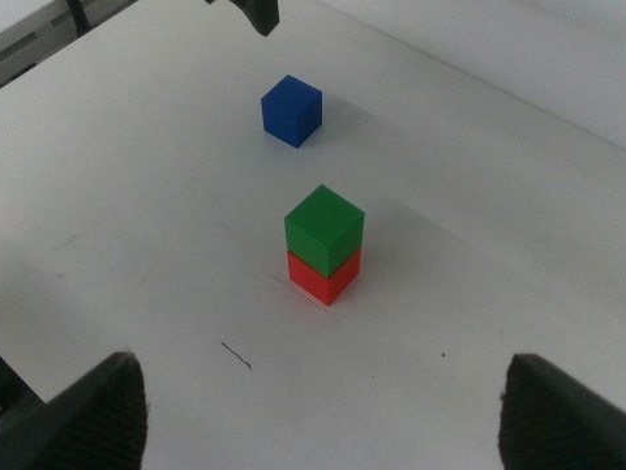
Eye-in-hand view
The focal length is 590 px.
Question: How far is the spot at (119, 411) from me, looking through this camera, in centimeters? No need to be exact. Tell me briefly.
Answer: The spot at (119, 411) is at a depth of 10 cm.

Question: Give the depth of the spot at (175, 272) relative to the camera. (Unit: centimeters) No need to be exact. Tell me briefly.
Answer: The camera sees the spot at (175, 272) at a depth of 58 cm.

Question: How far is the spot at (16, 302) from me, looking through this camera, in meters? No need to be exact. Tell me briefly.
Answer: The spot at (16, 302) appears at a camera distance of 0.57 m.

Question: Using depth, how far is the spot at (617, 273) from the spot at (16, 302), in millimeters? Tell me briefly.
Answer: Measured point to point, the spot at (617, 273) and the spot at (16, 302) are 583 mm apart.

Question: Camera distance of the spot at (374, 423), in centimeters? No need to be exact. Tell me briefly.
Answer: The estimated depth of the spot at (374, 423) from the camera is 50 cm.

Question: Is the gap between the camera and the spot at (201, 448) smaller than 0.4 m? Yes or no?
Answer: no

